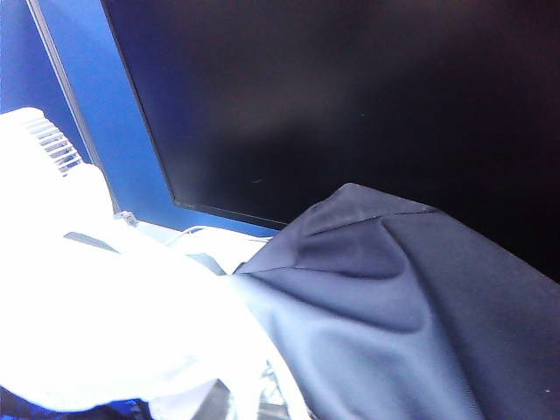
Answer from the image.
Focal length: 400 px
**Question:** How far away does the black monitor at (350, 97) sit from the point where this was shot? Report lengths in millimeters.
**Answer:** 310 millimeters

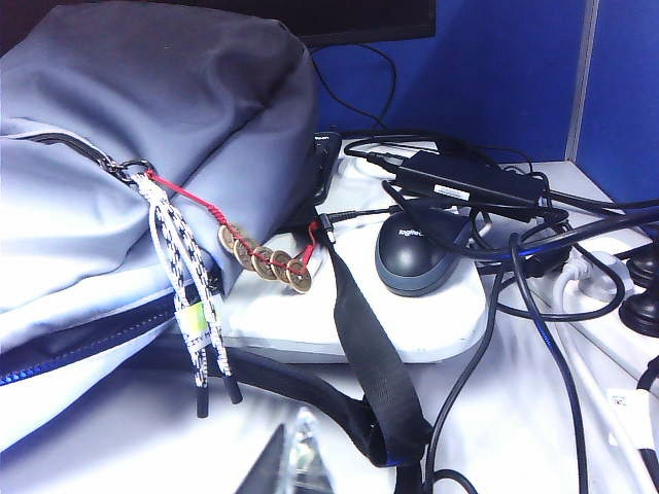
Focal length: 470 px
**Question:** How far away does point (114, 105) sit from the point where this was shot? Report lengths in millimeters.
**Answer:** 325 millimeters

